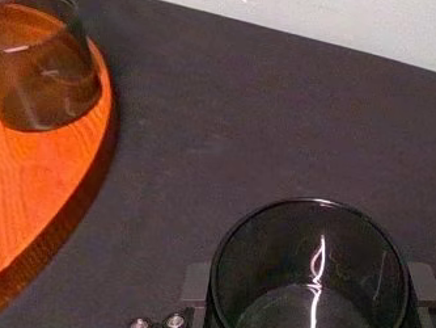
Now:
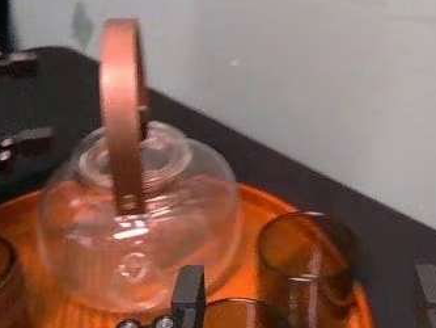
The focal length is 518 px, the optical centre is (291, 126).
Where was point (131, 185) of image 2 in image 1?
out of view
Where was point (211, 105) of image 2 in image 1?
out of view
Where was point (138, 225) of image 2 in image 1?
out of view
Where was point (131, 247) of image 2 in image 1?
out of view
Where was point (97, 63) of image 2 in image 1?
out of view
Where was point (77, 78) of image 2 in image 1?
out of view
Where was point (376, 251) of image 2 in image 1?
[141, 41]
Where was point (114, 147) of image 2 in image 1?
out of view
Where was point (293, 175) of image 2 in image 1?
out of view
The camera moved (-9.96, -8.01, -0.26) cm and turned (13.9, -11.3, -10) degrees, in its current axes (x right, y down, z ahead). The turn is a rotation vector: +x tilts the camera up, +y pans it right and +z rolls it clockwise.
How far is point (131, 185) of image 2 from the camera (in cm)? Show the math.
Same point in image 1: out of view, so can't triangulate
Depth by eye ≈ 29.9 cm
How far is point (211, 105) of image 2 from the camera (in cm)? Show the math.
Same point in image 1: out of view, so can't triangulate
Depth by eye ≈ 63.0 cm
